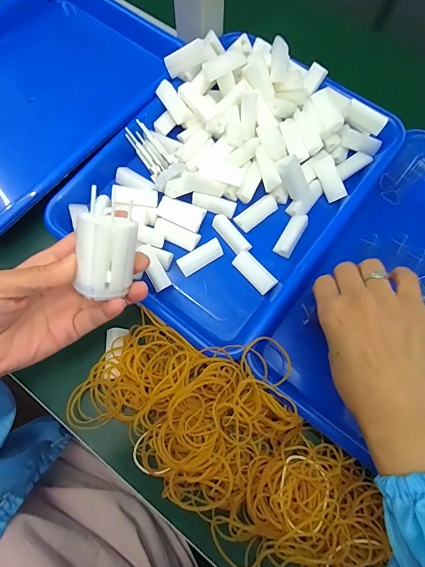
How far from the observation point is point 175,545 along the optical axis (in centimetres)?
40.8

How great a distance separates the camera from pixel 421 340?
23.0 centimetres

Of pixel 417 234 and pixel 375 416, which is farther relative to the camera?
pixel 417 234

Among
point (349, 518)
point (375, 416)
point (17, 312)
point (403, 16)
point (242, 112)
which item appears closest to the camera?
point (375, 416)

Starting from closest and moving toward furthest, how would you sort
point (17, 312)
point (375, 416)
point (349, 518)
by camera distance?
point (375, 416) < point (17, 312) < point (349, 518)

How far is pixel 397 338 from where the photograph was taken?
234 mm

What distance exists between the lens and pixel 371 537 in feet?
0.865

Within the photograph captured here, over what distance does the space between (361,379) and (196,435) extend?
0.452 feet

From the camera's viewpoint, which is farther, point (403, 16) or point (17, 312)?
point (403, 16)

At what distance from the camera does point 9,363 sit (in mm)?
245

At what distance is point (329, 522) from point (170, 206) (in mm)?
310

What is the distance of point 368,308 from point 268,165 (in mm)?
175

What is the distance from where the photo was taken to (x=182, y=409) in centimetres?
29.2

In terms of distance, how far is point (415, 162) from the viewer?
0.385 m

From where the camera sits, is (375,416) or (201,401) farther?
(201,401)

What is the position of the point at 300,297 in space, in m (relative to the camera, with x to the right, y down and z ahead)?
(0.085, 0.014, 0.336)

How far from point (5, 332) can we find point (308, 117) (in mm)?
351

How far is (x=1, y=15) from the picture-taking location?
0.429 meters

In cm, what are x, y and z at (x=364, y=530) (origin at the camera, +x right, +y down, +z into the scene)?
(11.6, 19.0, 26.5)

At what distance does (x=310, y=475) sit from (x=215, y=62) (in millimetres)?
401

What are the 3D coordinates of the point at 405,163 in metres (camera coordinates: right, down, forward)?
(0.216, -0.134, 0.386)

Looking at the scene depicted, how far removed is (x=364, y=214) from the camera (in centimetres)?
37.5

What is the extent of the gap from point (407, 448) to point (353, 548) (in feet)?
0.412
